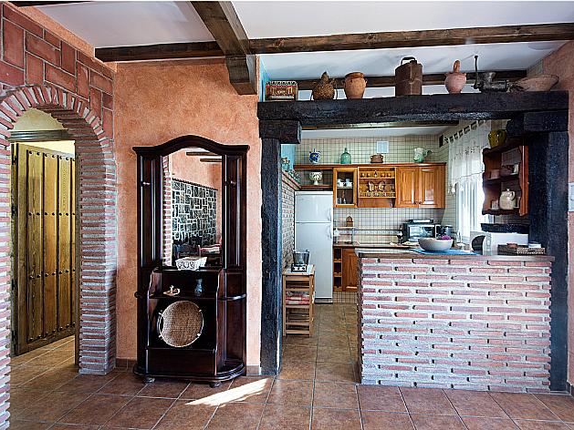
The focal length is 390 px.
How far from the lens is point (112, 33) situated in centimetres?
315

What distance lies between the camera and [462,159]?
543 cm

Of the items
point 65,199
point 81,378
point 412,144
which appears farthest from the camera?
point 412,144

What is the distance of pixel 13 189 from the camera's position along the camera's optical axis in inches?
161

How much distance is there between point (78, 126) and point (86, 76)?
0.43 metres

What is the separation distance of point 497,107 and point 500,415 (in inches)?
93.3

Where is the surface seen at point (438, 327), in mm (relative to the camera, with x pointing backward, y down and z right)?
(-3213, 932, 1254)

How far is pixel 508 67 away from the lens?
3686mm

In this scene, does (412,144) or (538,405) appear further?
(412,144)

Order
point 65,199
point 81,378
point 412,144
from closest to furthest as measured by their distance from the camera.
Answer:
point 81,378, point 65,199, point 412,144

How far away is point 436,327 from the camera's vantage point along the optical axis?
3.21 meters

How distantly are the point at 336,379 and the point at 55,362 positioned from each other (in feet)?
8.96

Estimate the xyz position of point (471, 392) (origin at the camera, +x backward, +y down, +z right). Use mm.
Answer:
(-3139, 1437, 1493)

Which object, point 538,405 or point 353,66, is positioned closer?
point 538,405

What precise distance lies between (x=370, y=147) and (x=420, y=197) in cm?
124

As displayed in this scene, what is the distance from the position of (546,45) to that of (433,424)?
308cm

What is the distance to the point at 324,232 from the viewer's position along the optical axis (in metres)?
6.18

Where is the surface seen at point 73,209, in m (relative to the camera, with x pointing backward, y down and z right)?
(-4.86, -0.07, -2.62)

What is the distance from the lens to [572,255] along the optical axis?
3055 millimetres

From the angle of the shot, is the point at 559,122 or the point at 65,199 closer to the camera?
the point at 559,122

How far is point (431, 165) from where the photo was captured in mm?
6580

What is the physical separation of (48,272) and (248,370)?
2649 mm

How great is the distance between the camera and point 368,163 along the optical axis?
6880 mm
